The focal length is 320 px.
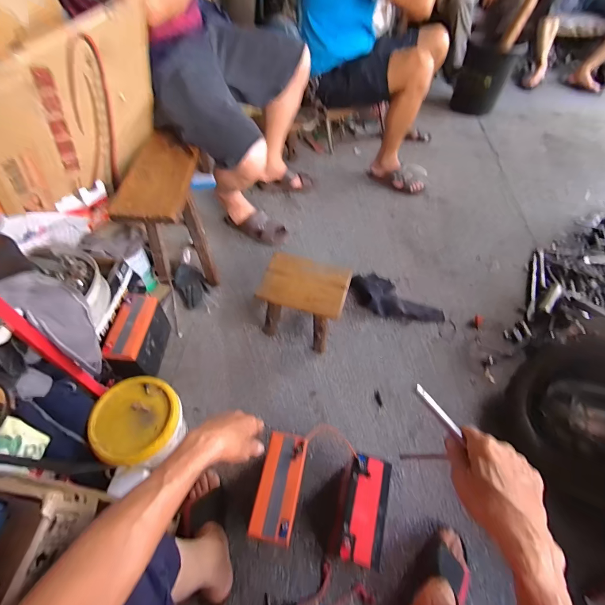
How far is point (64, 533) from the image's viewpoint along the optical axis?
34.6 centimetres

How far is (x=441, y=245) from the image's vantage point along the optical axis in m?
1.251

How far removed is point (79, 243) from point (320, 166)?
3.494 ft

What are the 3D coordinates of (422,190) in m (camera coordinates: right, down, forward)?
(0.543, -0.509, 1.463)

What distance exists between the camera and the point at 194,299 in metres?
1.017

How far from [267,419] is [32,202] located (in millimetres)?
724

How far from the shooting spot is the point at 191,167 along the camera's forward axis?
810 millimetres

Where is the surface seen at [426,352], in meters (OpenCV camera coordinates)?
(0.387, 0.156, 1.003)

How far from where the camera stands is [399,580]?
2.241 ft

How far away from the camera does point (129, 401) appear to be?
2.236ft

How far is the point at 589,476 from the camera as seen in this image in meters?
0.828

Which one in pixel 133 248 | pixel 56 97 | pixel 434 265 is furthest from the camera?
pixel 434 265

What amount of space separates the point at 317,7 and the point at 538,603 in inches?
63.87

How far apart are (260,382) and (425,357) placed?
19.93 inches

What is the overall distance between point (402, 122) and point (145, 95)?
95.8cm

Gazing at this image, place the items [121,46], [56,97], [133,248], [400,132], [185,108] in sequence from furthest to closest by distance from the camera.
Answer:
[400,132]
[133,248]
[185,108]
[121,46]
[56,97]

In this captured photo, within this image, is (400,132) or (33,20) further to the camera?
(400,132)

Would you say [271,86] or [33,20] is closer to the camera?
[33,20]

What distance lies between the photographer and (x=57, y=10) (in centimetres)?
68.2

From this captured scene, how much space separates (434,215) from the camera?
4.465 feet

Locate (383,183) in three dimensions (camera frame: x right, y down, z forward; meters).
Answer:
(0.376, -0.553, 1.502)

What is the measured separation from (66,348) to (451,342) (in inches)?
39.34

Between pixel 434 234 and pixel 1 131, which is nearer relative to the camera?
pixel 1 131
